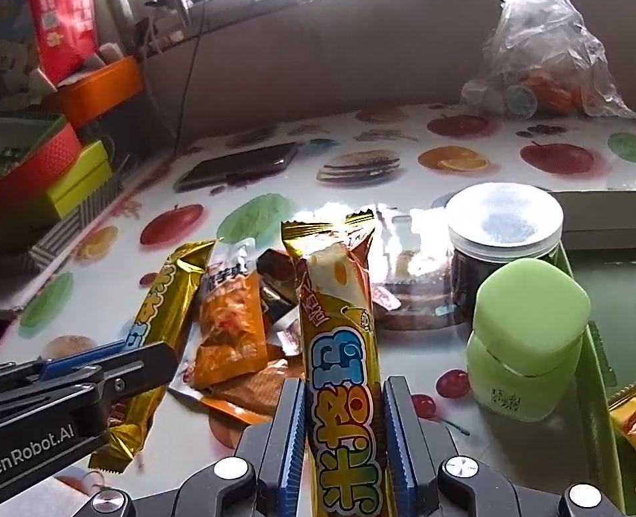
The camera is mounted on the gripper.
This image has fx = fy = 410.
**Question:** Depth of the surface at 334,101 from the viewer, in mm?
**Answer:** The camera is 638 millimeters from the surface at 334,101.

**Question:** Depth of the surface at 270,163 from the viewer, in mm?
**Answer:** The camera is 506 millimeters from the surface at 270,163.

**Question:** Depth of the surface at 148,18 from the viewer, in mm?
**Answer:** The camera is 655 millimeters from the surface at 148,18.

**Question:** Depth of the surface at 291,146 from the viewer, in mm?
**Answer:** The camera is 531 millimeters from the surface at 291,146.

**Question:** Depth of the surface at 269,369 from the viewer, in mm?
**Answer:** The camera is 231 millimeters from the surface at 269,369.

